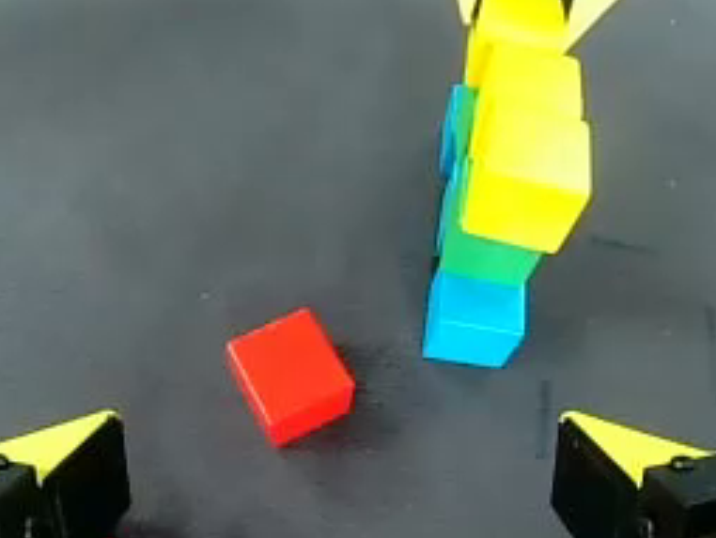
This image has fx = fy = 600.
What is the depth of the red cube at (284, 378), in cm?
18.2
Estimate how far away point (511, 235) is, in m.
0.17
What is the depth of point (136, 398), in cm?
19.6
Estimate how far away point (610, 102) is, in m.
0.31
